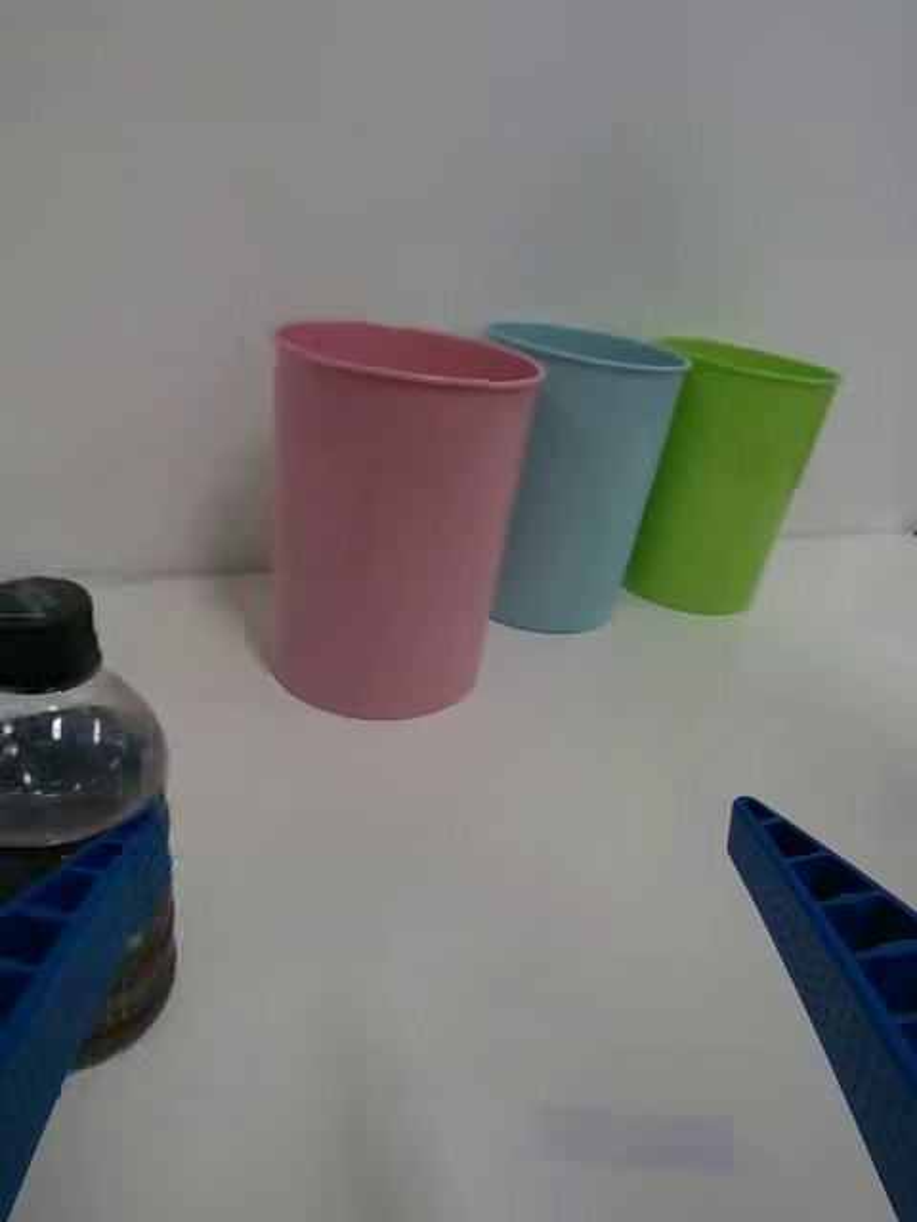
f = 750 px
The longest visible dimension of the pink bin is 26.6 centimetres.
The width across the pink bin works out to 14.5 centimetres.
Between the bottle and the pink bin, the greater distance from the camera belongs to the pink bin.
